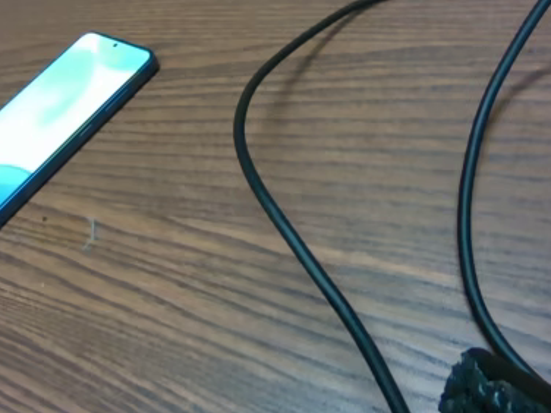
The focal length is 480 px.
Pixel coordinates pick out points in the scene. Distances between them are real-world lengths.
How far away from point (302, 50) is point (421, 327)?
0.523 ft

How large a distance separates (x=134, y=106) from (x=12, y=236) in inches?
3.82

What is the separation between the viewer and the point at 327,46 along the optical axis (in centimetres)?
25.7

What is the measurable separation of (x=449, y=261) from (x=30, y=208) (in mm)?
202

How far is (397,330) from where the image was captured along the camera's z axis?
16.9cm

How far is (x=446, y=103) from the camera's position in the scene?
219 mm

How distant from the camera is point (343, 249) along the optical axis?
0.19m

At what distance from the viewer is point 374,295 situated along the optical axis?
0.18 m

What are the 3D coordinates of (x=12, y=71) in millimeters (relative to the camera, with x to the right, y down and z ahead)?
(-187, -97, 318)

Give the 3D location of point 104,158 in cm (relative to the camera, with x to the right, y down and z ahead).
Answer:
(-9.2, -2.6, 24.8)

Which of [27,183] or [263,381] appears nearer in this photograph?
[263,381]

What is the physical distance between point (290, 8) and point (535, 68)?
13.6 centimetres

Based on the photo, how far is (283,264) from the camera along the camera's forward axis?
0.19 meters

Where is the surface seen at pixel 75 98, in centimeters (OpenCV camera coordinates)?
(-11.8, -6.3, 26.8)

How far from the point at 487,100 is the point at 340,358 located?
115 millimetres

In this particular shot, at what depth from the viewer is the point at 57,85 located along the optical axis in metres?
0.28

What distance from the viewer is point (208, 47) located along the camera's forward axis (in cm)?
28.0

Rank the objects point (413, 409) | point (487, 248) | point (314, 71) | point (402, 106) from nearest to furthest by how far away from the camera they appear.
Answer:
point (413, 409) → point (487, 248) → point (402, 106) → point (314, 71)

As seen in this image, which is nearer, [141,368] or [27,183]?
[141,368]

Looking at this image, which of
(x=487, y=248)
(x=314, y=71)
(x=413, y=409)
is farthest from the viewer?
(x=314, y=71)

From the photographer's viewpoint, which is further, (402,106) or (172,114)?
(172,114)

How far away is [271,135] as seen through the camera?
230mm

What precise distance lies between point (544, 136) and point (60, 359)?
21.5 cm
